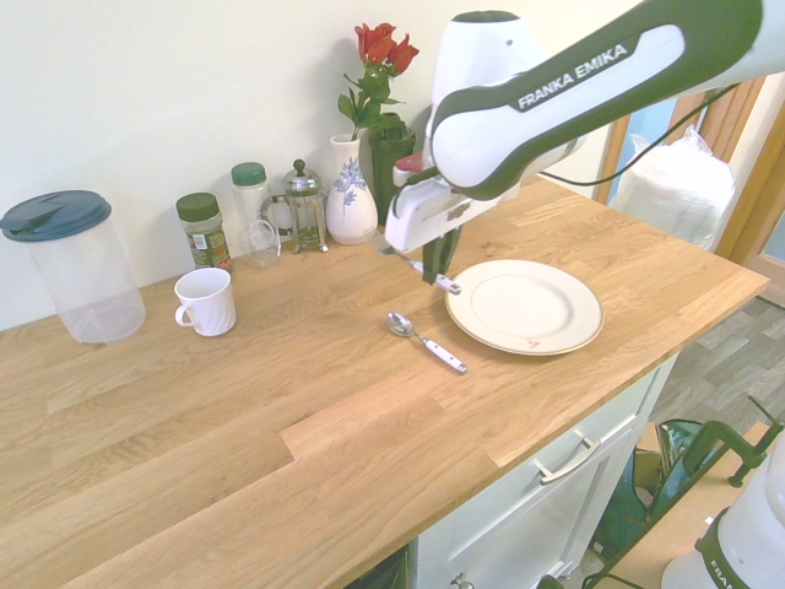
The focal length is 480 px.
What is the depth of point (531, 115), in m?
0.371
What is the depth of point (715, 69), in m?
0.299
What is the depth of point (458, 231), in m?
0.665
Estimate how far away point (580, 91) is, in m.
0.342
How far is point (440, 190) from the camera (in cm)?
57.2
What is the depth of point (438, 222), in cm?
60.3
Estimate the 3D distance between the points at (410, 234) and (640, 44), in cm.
31.2
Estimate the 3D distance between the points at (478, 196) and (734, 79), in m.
0.198
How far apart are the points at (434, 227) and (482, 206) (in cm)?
9.6
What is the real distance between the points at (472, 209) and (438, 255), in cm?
7.8
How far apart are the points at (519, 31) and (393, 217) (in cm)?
23.0
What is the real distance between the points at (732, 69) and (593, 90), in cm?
8.1
